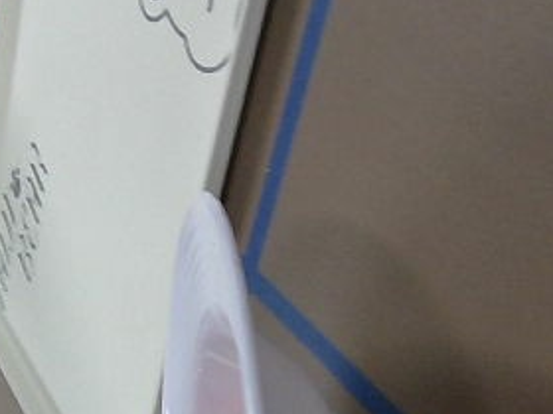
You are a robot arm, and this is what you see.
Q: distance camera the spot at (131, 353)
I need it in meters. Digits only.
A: 0.440
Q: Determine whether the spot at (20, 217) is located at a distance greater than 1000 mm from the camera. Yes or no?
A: No
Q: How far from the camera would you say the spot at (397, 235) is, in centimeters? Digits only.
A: 29.1
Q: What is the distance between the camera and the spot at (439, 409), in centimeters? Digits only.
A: 27.8
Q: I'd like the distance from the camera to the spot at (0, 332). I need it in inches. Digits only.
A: 23.3
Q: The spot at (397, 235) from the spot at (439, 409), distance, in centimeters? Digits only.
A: 5.5
